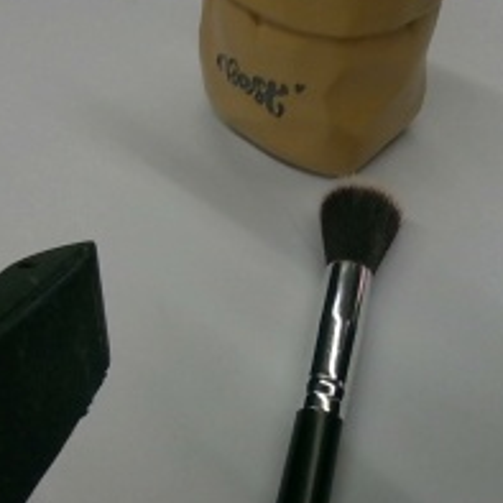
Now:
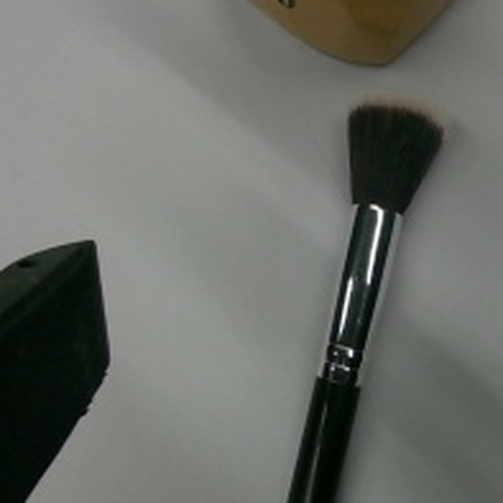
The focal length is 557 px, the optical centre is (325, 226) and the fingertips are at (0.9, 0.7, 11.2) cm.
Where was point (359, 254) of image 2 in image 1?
[338, 299]
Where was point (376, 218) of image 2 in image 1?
[352, 270]
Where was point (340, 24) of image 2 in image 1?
[319, 129]
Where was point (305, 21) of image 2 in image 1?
[288, 130]
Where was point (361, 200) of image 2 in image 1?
[336, 259]
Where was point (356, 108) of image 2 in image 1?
[329, 194]
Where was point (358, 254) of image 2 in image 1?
[337, 298]
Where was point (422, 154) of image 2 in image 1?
[387, 226]
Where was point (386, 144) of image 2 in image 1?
[358, 214]
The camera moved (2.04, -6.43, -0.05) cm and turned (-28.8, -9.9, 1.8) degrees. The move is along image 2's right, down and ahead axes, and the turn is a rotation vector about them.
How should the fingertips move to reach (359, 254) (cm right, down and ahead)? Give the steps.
In image 1: (338, 299)
Lens distortion: small
Without the rotation = (338, 299) rotated by (28.8, 9.9, -1.8) degrees = (440, 4)
Parallax in y = 4 - 254 = -250 px
Pixels from centre = 4 - 226 = -222 px
Depth = (focal length × move down - pixels from centre × move ahead) / parallax = (557 × (-6.43) - (-222) × (-0.05)) / (-250) = (-3581.51 - 11.1) / (-250) = -3592.61 / (-250) = 14.4 cm
Right of the camera = (x - centre x) × depth / focal length = (359 - 325) × 14.4 / 557 = 0.9 cm
Down from the camera = (y - centre y) × depth / focal length = (254 - 226) × 14.4 / 557 = 0.7 cm
Offset = (right, down, depth) - fingertips = (0.9, 0.7, 14.4) - (0.9, 0.7, 11.2) = (0.0, 0.0, 3.2) cm
Between the fingers? no
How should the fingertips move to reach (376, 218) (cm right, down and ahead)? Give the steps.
In image 1: (352, 270)
Lens distortion: small
Without the rotation = (352, 270) rotated by (28.8, 9.9, -1.8) degrees = (457, -32)
Parallax in y = -32 - 218 = -250 px
Pixels from centre = -32 - 226 = -258 px
Depth = (focal length × move down - pixels from centre × move ahead) / parallax = (557 × (-6.43) - (-258) × (-0.05)) / (-250) = (-3581.51 - 12.9) / (-250) = -3594.41 / (-250) = 14.4 cm
Right of the camera = (x - centre x) × depth / focal length = (376 - 325) × 14.4 / 557 = 1.3 cm
Down from the camera = (y - centre y) × depth / focal length = (218 - 226) × 14.4 / 557 = -0.2 cm
Offset = (right, down, depth) - fingertips = (1.3, -0.2, 14.4) - (0.9, 0.7, 11.2) = (0.4, -0.9, 3.2) cm
Between the fingers? no
